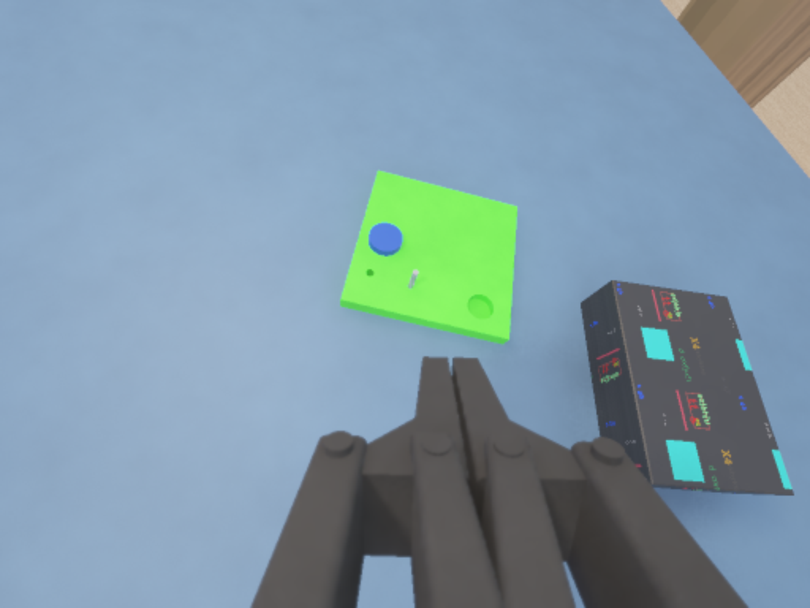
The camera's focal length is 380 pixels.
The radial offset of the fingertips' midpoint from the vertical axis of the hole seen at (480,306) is 11.7cm.
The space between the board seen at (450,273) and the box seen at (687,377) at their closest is 6.2cm.
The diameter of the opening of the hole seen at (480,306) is 2.0cm.
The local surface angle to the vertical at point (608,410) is 0°.
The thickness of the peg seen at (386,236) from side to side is 2.5cm.
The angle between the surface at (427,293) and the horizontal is 0°.
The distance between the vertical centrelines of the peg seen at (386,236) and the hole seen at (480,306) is 8.7cm.
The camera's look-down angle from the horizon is 64°.
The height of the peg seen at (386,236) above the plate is 0.7cm.
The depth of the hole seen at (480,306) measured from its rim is 0.7cm.
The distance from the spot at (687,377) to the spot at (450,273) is 17.0cm.
